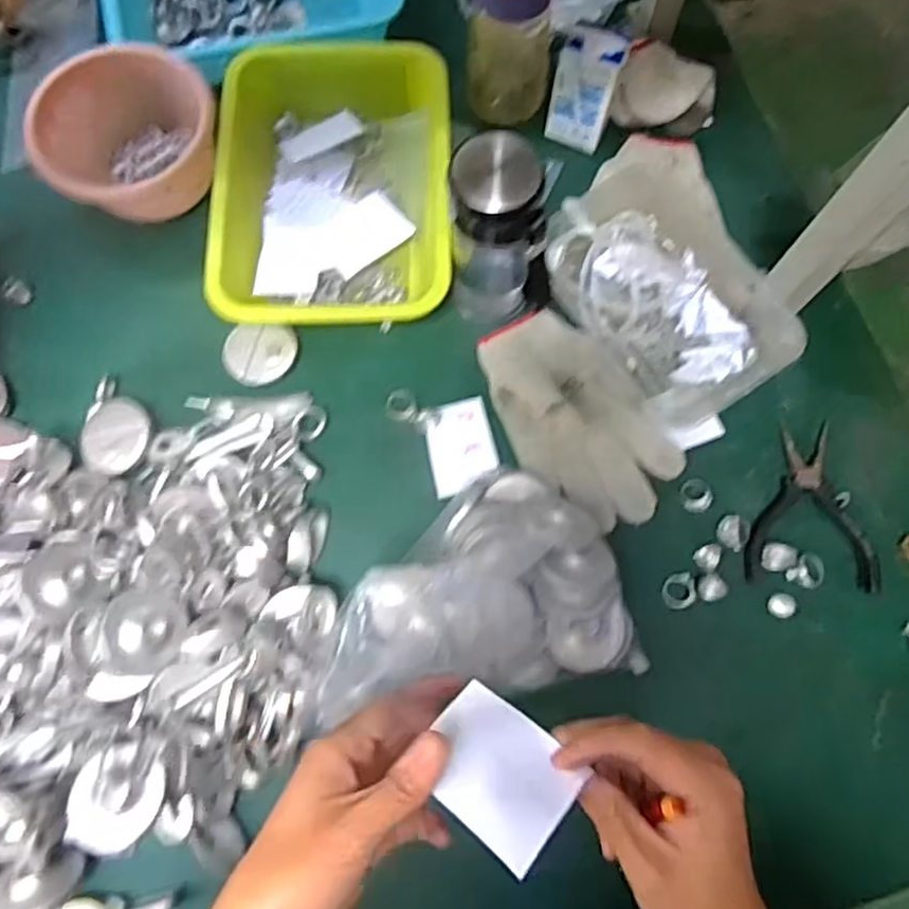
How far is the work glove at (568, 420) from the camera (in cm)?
59.4
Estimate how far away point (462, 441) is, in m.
0.594
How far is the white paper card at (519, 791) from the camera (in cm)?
30.7
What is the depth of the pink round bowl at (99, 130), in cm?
62.3
